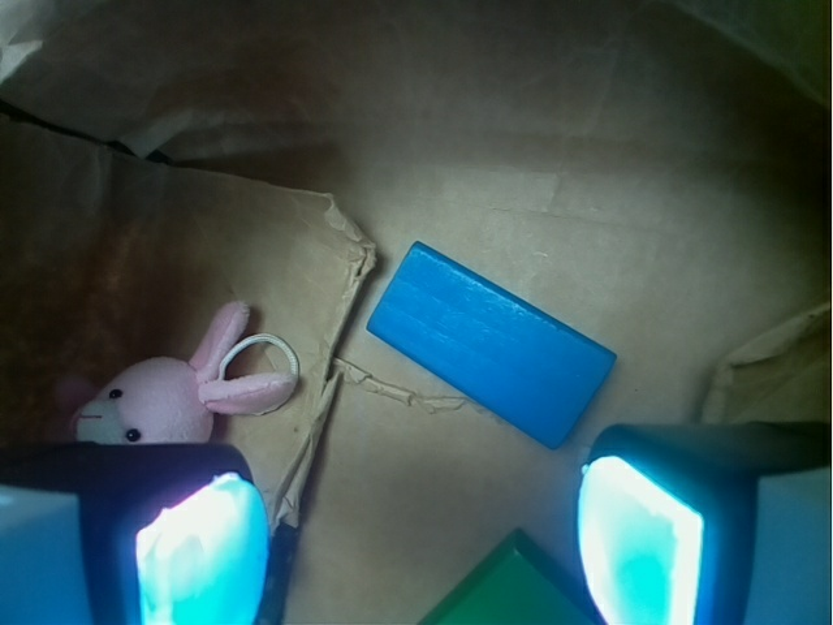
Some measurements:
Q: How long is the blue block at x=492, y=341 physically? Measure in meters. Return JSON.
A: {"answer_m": 0.063}
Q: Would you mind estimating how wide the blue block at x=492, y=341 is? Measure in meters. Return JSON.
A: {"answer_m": 0.030}
